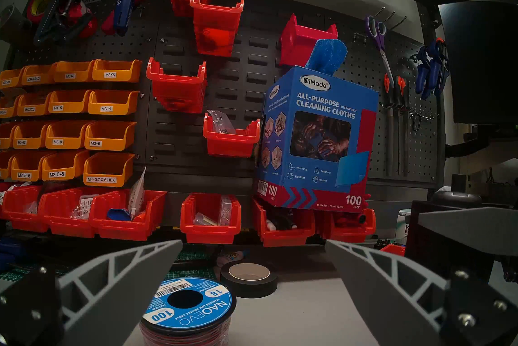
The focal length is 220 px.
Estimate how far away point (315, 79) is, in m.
0.355
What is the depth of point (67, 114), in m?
0.451
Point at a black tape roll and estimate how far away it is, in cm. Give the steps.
Position in the image: (248, 280)
Edges: (220, 278), (277, 281)
Span in the image = √((277 − 220)² + (281 − 278)²) = 57 px
Real span ≈ 10.2 cm
Depth = focal length × real span ÷ span in the image = 220 × 10.2 ÷ 57 = 39.4 cm
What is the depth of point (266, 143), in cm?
44.4
